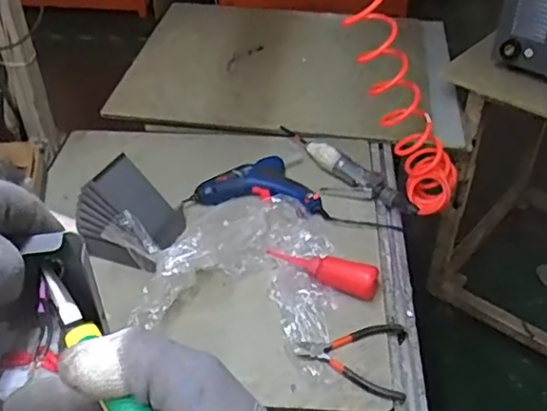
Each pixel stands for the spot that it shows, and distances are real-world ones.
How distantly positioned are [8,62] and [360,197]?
2.197 ft

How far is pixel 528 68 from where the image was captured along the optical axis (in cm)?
132.7

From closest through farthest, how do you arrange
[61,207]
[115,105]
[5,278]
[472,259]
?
[5,278] < [61,207] < [115,105] < [472,259]

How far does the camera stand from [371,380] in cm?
80.4

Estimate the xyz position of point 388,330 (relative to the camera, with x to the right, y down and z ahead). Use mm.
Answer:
(165, 179, 866)

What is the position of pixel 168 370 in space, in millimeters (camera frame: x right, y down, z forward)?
(-40, 63, 230)

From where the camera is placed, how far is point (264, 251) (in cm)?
97.3

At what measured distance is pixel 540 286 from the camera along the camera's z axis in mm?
2120

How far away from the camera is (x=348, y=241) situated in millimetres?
1004

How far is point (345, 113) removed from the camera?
4.563ft

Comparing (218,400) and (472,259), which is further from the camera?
(472,259)

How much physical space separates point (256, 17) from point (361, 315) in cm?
116.8

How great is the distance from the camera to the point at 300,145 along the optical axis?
3.937ft

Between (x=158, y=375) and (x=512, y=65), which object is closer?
(x=158, y=375)

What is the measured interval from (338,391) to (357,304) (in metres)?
0.151

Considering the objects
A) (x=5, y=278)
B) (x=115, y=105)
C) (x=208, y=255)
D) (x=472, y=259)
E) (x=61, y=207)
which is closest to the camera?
(x=5, y=278)

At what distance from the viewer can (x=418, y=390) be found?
2.639 feet

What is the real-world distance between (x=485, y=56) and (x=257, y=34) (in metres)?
0.621

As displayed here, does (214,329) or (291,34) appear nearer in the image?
(214,329)

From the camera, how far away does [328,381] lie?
79.5 centimetres

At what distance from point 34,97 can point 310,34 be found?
83.0 centimetres

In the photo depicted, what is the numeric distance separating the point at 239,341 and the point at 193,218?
0.904 feet

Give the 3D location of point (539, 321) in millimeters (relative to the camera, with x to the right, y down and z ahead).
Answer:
(897, 389, 2038)
